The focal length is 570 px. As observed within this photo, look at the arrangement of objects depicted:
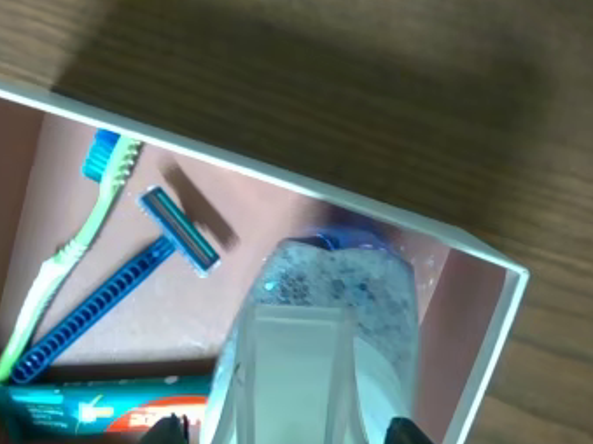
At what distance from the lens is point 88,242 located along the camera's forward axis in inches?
9.66

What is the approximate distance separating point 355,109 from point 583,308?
0.128 metres

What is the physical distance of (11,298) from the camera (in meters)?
0.259

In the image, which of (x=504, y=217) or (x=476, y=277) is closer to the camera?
(x=476, y=277)

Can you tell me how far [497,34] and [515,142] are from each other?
4.4cm

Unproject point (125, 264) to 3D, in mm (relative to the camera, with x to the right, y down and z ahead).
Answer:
(-75, 19, 246)

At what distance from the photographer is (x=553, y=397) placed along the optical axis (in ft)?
0.806

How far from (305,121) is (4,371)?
0.583ft

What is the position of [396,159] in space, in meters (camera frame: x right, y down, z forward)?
(0.042, -0.026, 0.241)

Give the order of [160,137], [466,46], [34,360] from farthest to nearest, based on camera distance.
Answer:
[34,360] > [466,46] > [160,137]

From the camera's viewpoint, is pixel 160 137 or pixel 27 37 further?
pixel 27 37

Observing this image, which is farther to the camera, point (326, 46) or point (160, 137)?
point (326, 46)

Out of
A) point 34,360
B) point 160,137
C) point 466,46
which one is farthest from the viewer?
point 34,360

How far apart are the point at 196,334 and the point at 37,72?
0.135 metres

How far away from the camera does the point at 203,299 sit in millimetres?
251

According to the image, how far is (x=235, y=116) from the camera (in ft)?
0.802

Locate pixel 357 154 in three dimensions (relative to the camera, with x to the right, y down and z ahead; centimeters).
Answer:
(2.6, -2.8, 24.2)

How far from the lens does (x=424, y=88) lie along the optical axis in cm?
23.7

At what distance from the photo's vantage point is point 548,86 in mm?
233

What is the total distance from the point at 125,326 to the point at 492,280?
0.540 feet

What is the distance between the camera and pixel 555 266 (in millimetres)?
240

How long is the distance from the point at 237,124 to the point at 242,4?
0.049 metres

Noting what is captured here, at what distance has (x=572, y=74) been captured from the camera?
0.231 meters
